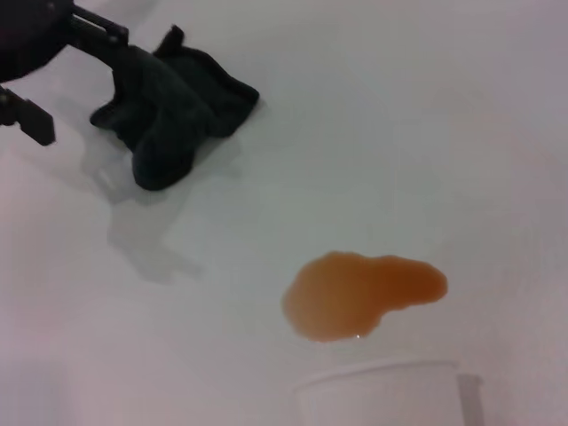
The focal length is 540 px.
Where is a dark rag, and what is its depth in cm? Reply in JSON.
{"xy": [176, 99], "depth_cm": 33.4}
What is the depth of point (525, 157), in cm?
30.6
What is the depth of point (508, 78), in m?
0.336
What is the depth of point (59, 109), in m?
0.397
